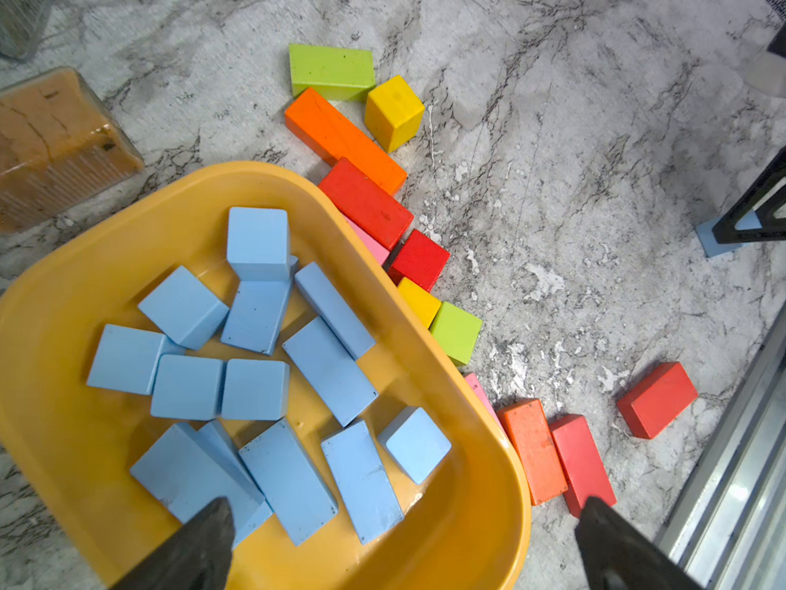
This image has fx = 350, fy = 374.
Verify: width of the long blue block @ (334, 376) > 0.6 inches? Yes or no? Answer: yes
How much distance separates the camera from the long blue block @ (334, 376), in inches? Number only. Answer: 8.2
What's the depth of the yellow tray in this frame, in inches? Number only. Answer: 7.7
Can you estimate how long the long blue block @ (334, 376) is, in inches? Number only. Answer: 2.3
